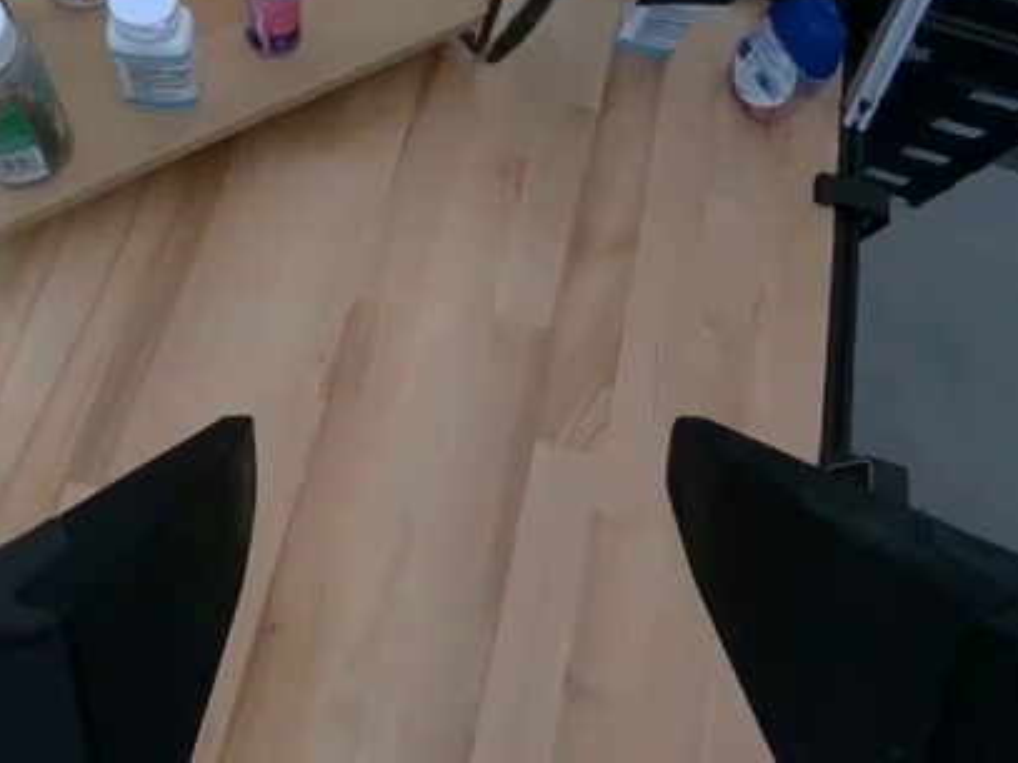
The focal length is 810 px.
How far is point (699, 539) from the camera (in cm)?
9.9
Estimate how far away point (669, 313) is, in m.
0.579
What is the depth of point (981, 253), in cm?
168.1
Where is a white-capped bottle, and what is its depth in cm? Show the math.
Location: (148, 16)
Edges: (109, 46), (194, 37)
Apparent span = √((194 - 109)² + (46 - 37)²) = 85 px
True span ≈ 4.9 cm
Depth = focal length · true span / apparent span = 810 · 4.9 / 85 = 46.7 cm
